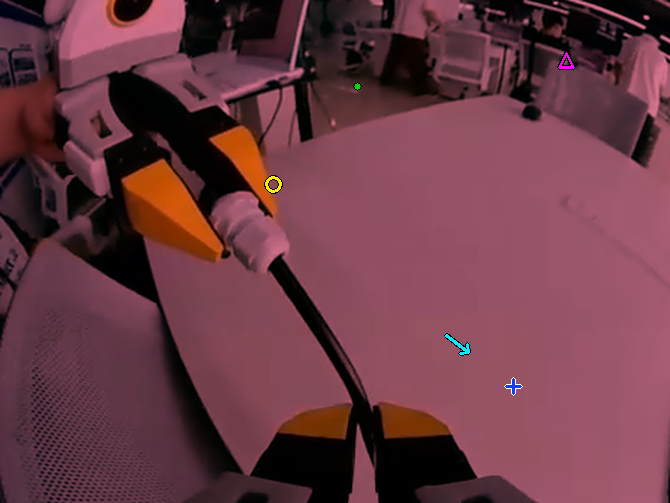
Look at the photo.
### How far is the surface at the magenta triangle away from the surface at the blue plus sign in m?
2.525 m

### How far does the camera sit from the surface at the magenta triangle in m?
1.446 m

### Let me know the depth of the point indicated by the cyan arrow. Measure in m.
0.252 m

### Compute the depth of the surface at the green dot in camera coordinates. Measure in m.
3.406 m

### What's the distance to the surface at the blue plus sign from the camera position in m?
0.220 m

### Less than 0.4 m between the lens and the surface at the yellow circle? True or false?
false

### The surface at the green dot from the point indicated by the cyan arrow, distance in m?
3.821 m

